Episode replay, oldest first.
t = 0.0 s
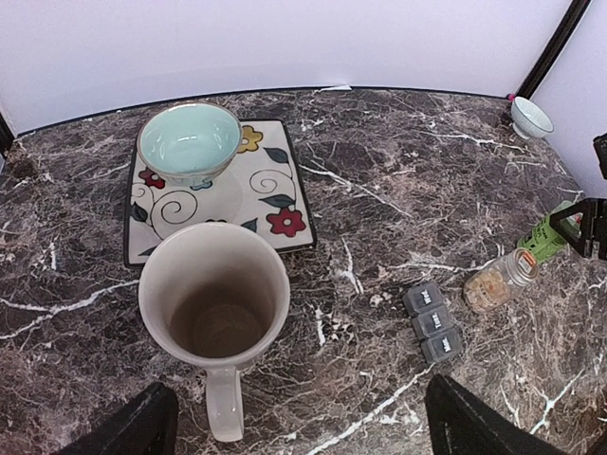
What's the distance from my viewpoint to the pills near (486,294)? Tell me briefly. About 318 mm from the camera.
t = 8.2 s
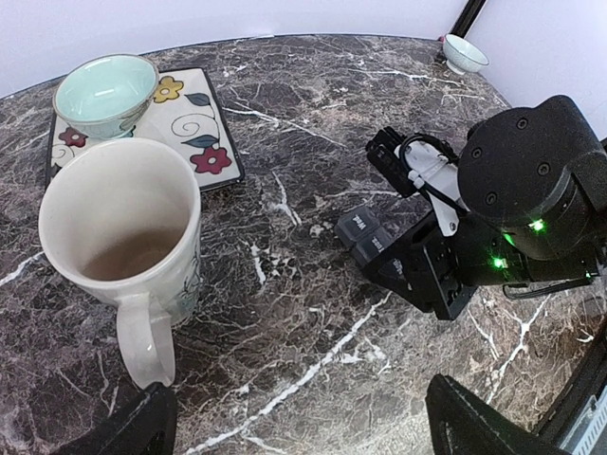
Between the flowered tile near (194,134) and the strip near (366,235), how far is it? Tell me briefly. 218 mm
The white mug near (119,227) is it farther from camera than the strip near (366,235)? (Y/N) N.
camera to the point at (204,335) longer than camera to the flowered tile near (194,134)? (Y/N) N.
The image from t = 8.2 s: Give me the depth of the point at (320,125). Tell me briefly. Depth: 408 mm.
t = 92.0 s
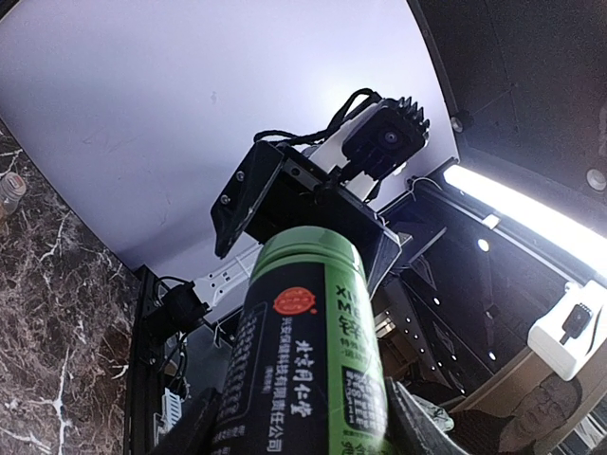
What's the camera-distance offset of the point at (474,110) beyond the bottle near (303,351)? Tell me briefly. 2554 mm farther.
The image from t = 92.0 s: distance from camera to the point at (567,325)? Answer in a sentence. The camera is 369 mm from the point at (567,325).
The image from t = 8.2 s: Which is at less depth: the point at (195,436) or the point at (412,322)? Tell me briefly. the point at (195,436)
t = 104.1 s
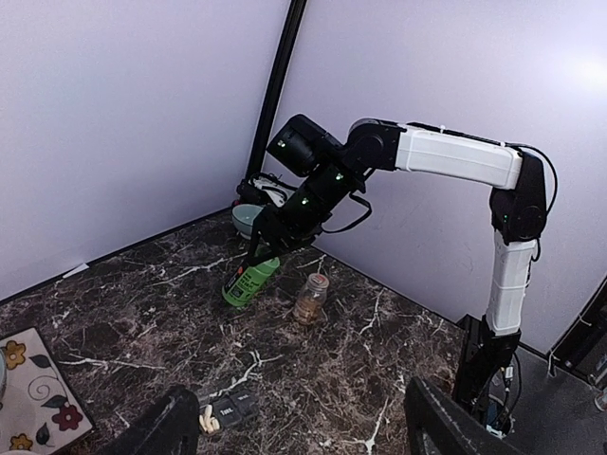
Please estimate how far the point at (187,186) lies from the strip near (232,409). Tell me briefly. 544 mm or so.
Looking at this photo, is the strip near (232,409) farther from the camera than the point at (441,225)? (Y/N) N.
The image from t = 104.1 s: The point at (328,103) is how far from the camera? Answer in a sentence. I'd estimate 807 mm.
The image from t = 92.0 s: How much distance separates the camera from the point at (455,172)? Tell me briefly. Roughly 749 mm.
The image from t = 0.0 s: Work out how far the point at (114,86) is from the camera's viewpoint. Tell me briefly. Somewhere near 437 mm.
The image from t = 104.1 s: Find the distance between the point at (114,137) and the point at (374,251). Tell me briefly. 682 mm or so.
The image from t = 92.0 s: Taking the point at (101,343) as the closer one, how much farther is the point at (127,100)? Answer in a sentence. It's 149 mm farther away.
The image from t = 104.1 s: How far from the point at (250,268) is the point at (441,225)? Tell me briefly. Just about 494 mm.
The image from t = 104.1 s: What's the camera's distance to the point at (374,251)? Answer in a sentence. It's 858 mm away.
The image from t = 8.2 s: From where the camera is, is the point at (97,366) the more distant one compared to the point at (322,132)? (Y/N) N.
